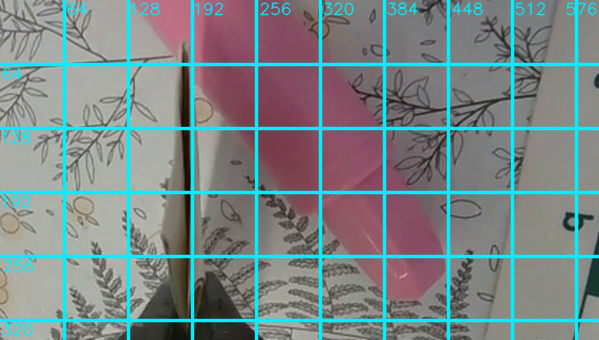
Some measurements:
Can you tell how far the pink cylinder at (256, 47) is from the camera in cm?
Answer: 16.0
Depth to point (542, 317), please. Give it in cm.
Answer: 18.5
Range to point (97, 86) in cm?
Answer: 20.2
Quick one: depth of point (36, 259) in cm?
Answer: 21.8
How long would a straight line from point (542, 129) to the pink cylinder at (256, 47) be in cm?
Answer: 7.9
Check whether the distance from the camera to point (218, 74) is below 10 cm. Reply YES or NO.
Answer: NO
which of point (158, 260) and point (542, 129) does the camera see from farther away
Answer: point (158, 260)
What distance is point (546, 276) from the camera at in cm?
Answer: 18.3
